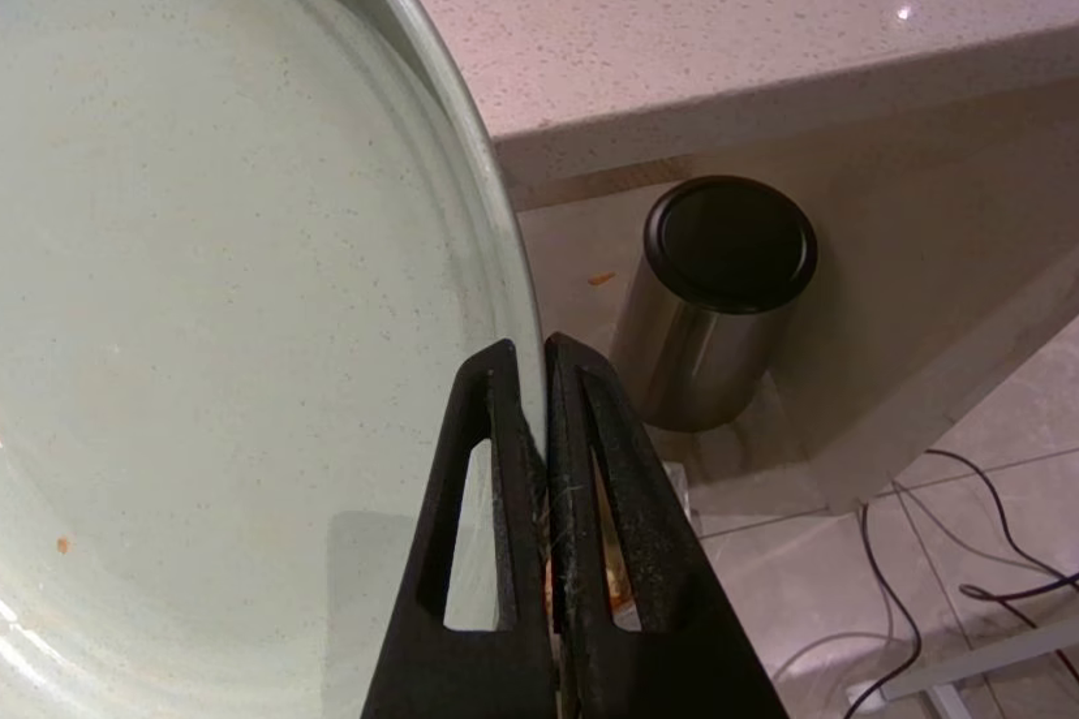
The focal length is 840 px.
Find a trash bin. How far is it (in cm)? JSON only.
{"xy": [726, 270], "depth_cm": 100.4}
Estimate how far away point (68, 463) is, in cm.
19.7
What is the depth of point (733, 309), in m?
0.984
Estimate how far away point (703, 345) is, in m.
1.059
